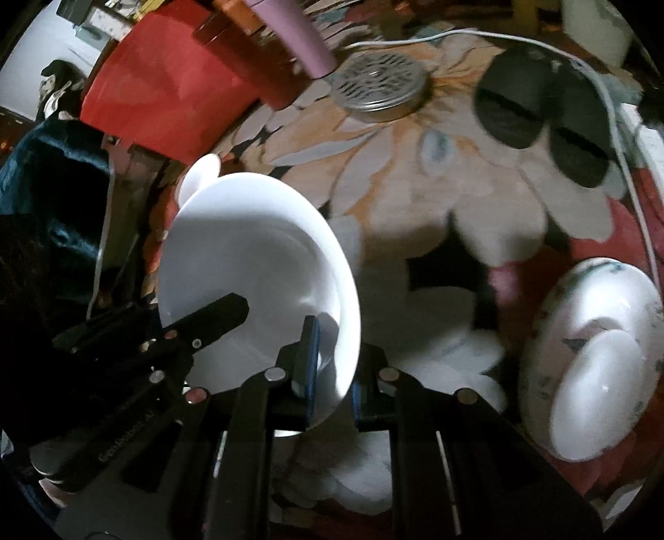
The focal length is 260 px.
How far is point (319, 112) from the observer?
35.1 centimetres

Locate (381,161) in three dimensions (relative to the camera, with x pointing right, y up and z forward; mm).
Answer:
(65, 126, 289)

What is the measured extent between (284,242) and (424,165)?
8.60 inches

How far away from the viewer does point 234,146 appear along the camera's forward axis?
1.402ft

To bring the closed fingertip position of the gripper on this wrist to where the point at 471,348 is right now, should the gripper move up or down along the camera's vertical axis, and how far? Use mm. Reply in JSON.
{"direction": "down", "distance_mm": 45}

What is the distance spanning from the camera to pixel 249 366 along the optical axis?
0.136 metres

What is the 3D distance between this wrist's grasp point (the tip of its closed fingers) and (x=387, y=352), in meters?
0.142

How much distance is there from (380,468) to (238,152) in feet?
1.737

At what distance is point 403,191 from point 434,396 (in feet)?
0.795

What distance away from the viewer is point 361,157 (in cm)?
30.3

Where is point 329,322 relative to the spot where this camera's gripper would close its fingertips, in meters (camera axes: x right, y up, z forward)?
(0.000, 0.009, -0.011)

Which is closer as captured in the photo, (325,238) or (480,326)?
(325,238)

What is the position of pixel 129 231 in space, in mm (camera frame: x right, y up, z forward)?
(-544, 92, 539)

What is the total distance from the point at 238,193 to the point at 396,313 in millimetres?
200

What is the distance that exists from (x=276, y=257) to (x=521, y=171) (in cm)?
27.7

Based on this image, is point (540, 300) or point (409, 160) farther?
point (409, 160)

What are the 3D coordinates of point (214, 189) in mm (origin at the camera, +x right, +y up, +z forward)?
(-50, 33, 101)

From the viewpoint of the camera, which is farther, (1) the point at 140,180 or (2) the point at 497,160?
(1) the point at 140,180

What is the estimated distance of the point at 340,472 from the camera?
9.12 inches

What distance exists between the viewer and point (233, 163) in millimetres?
416

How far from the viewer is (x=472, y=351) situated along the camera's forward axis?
209 millimetres

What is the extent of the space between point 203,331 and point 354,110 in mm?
307

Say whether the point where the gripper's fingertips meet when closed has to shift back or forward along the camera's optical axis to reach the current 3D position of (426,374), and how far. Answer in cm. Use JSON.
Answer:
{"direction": "forward", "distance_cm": 9.5}

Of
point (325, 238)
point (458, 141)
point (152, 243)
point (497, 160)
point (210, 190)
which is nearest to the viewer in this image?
point (325, 238)

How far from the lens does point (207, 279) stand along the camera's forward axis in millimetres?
133

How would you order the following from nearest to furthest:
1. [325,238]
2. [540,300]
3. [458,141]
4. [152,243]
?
[325,238] < [540,300] < [458,141] < [152,243]

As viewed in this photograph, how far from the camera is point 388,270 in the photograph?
262 millimetres
